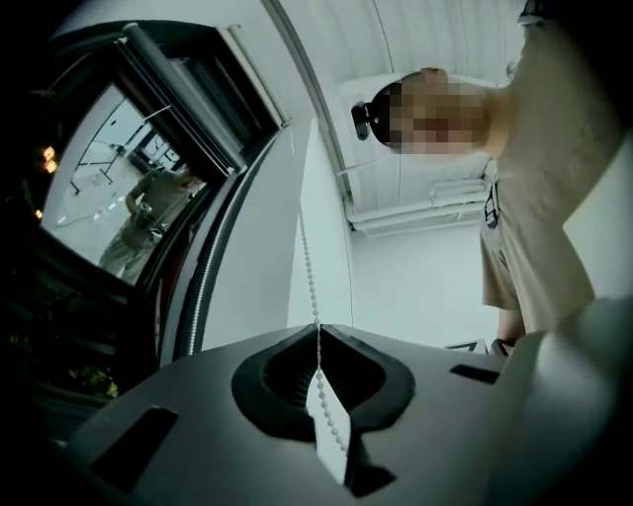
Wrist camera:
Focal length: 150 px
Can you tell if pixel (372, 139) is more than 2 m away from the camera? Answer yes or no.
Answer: no
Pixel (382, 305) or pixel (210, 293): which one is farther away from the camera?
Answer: pixel (382, 305)
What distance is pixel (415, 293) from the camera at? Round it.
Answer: 1.5 m
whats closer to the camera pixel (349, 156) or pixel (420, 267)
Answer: pixel (349, 156)
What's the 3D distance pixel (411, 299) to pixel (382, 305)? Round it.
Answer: 0.3 m
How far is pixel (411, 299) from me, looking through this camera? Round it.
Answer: 1.5 m
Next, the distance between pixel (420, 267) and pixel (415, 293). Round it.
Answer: 0.3 m
